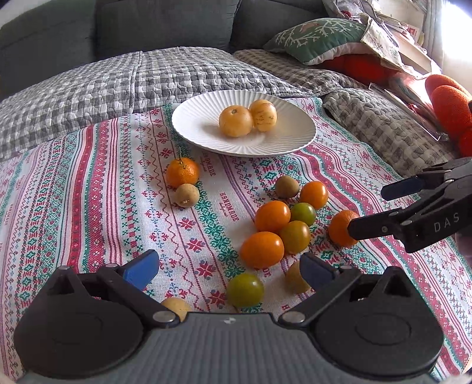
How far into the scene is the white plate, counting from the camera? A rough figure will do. In this image, the depth of the white plate is roughly 32 cm.
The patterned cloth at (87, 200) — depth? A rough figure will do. The patterned cloth at (87, 200) sits 22 cm from the camera.
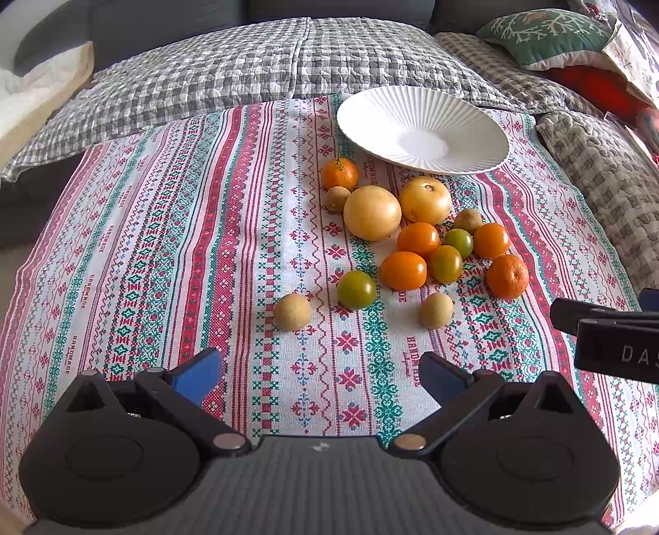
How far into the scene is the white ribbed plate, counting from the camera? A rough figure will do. In this image, the depth of the white ribbed plate is roughly 36 cm.
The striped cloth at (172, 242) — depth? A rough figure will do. The striped cloth at (172, 242) sits 28 cm from the camera.
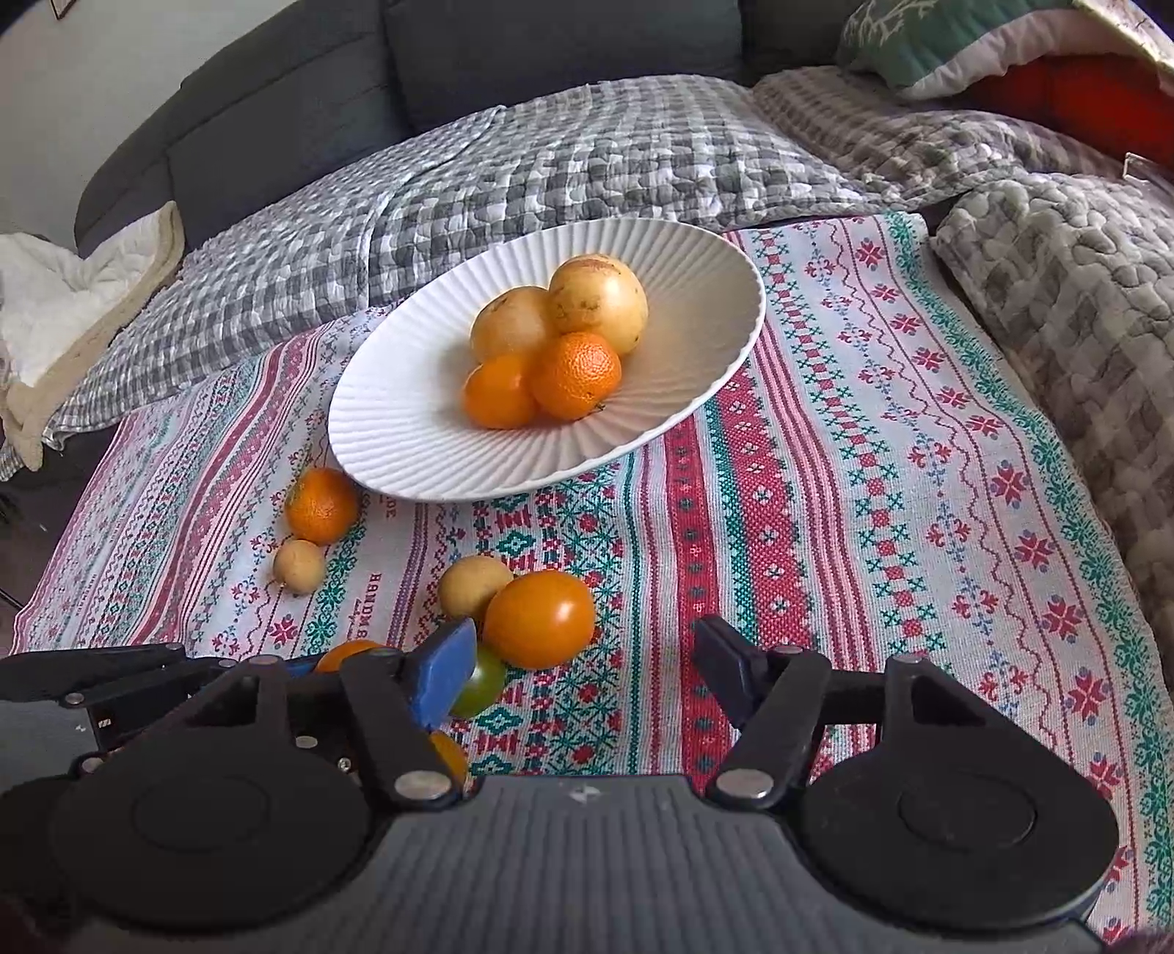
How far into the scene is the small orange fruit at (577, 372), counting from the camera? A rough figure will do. In this image, the depth of the small orange fruit at (577, 372) is roughly 21 cm.
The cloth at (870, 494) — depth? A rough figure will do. The cloth at (870, 494) sits 17 cm from the camera.
